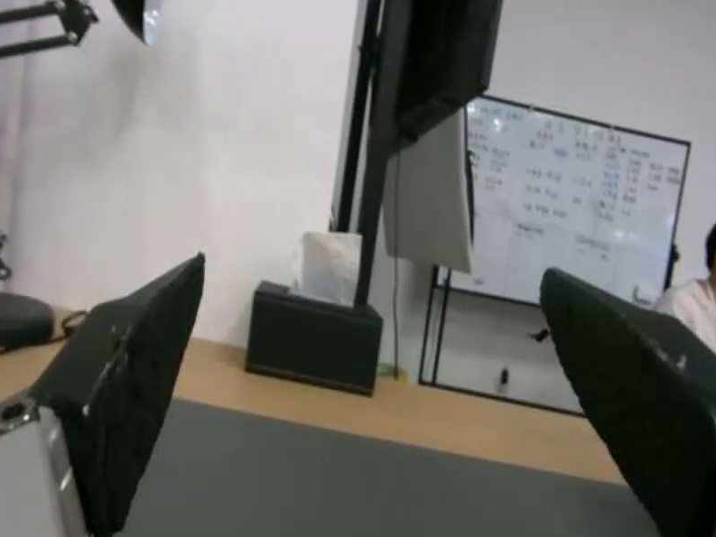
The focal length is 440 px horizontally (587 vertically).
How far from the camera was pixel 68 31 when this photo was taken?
56.5cm

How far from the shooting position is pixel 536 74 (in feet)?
9.712

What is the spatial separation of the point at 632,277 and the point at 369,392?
3.030m

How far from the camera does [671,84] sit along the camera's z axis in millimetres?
3040

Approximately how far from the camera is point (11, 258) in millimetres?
718

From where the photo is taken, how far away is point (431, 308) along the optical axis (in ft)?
9.229

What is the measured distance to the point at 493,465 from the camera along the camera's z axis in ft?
1.750

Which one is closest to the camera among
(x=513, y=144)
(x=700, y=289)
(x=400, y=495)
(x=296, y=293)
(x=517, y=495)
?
(x=400, y=495)

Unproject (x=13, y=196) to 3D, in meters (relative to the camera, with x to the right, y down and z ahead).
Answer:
(-0.588, -0.093, 0.714)

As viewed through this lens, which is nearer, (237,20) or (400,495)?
(400,495)

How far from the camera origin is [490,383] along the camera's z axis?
124.39 inches

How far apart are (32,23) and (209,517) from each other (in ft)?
2.305

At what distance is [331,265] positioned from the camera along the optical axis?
27.02 inches

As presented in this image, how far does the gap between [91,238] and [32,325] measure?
8.06 inches

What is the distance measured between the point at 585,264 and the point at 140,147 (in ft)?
9.764

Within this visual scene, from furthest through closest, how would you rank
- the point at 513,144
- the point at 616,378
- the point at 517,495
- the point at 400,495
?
the point at 513,144, the point at 517,495, the point at 400,495, the point at 616,378

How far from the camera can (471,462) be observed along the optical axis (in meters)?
0.530

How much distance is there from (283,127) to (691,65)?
338.3 cm

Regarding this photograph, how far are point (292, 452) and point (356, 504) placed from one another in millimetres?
92

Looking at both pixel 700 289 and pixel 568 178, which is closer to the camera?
pixel 700 289

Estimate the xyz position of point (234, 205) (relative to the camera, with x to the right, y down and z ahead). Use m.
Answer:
(-0.218, -0.084, 0.762)

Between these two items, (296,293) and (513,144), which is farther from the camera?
(513,144)

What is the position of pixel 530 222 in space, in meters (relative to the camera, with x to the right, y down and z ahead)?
(1.138, -0.229, 2.951)
